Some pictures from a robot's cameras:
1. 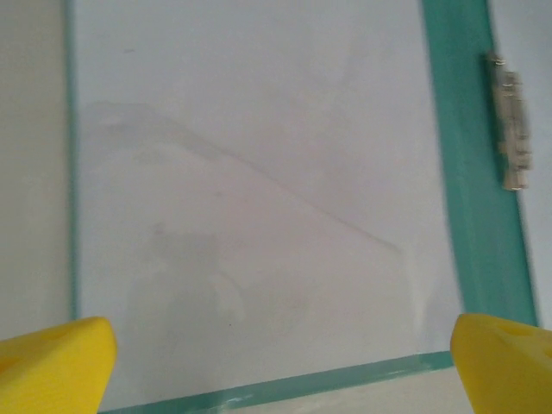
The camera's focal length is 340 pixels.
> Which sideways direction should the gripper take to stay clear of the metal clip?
left
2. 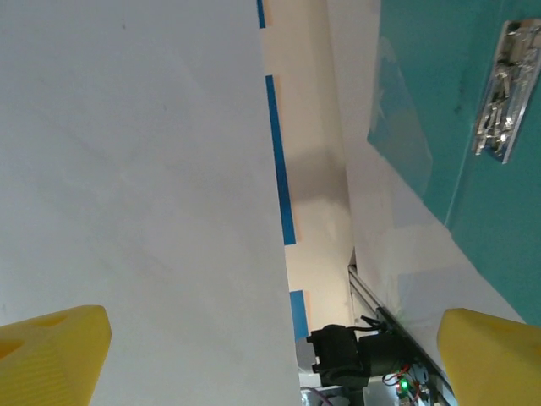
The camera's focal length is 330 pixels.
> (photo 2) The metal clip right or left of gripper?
right
